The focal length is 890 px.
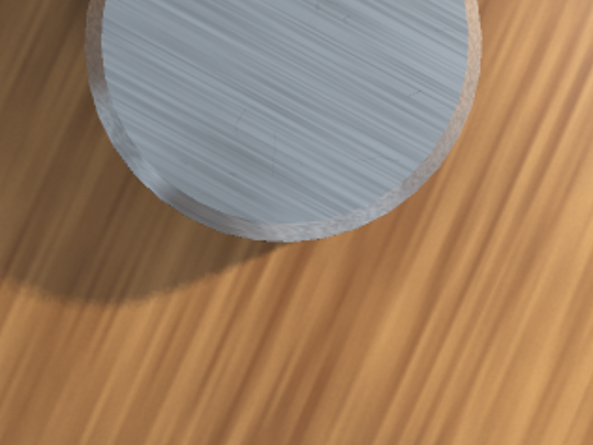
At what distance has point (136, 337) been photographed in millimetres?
219

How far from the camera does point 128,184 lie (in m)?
0.22

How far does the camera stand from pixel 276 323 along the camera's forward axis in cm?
22.2

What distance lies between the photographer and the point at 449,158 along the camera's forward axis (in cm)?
22.5

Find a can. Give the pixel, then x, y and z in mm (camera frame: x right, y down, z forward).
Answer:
[282, 44], at (-3, -37, 186)

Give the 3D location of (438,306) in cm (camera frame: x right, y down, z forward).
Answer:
(3.5, 2.1, 22.6)

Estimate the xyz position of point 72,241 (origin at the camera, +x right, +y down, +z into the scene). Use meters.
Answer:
(-0.055, 0.005, 0.217)

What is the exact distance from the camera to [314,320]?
223 mm

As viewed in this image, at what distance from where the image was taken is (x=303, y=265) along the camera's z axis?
22.3 cm

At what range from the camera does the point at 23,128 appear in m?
0.21

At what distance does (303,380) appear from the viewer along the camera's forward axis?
22.3 cm
